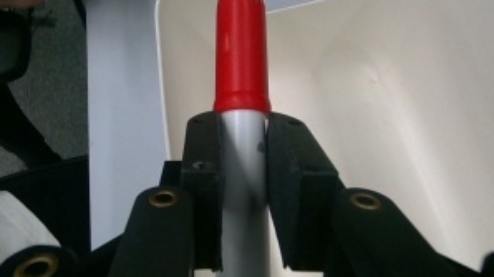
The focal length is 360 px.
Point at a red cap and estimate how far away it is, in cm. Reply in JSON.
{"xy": [241, 50], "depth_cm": 12.0}
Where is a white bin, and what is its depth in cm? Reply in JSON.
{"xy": [421, 115], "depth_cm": 28.0}
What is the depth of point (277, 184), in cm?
9.0
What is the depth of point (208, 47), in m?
0.276
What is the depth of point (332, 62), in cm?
31.5
